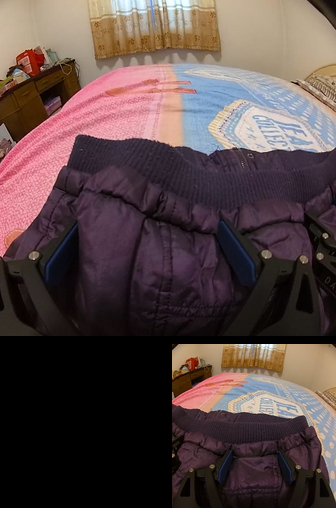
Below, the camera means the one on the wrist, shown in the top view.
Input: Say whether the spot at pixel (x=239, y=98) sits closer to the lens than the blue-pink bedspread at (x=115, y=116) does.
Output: no
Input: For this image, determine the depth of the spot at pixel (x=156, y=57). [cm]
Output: 149.1 cm
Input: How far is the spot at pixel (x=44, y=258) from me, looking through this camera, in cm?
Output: 5.2 cm
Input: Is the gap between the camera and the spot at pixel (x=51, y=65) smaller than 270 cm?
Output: yes
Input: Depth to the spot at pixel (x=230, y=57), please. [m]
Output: 1.420 m
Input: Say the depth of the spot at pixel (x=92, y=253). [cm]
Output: 7.7 cm
